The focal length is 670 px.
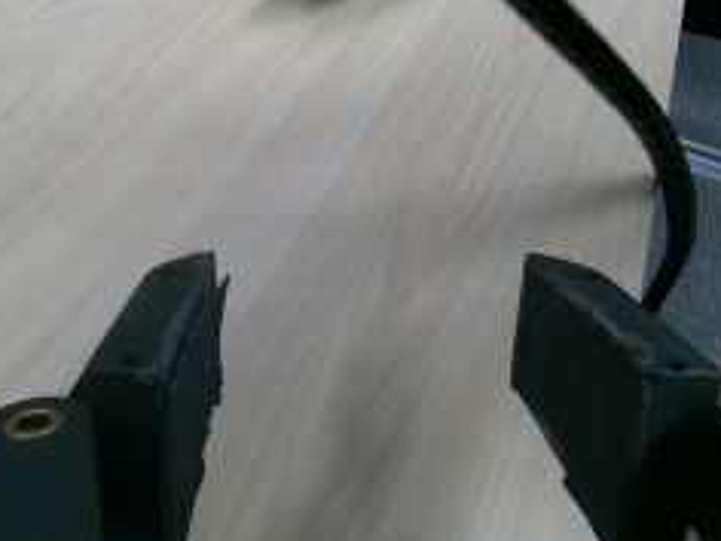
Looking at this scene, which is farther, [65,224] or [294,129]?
[294,129]

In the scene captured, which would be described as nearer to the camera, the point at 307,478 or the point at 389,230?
the point at 307,478

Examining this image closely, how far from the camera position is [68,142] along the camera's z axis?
0.224 metres

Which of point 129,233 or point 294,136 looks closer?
point 129,233

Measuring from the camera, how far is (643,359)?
0.249ft

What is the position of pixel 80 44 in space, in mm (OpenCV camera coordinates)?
(-113, -91, 259)

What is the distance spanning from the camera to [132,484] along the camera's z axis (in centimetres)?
7.3

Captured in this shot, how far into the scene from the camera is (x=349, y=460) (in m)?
0.167

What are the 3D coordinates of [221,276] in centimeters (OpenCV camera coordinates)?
(-4.2, 0.2, 19.7)

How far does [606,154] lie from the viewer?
0.257m

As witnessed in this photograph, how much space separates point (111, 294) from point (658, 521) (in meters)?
0.153

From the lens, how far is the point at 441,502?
0.163 metres

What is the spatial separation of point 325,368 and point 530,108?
0.147 meters

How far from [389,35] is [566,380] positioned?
0.758ft

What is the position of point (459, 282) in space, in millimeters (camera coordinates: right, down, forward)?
(30, 4, 208)

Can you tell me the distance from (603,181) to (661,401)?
187 millimetres

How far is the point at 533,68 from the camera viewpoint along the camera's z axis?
288mm

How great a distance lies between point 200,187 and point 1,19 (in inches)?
5.12

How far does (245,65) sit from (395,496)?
17.9cm

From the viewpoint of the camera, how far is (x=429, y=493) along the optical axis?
0.164 m

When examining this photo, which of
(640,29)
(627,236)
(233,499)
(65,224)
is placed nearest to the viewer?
(233,499)

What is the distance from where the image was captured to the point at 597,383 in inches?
3.31

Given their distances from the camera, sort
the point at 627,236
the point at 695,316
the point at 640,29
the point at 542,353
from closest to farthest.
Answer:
the point at 542,353 < the point at 627,236 < the point at 640,29 < the point at 695,316
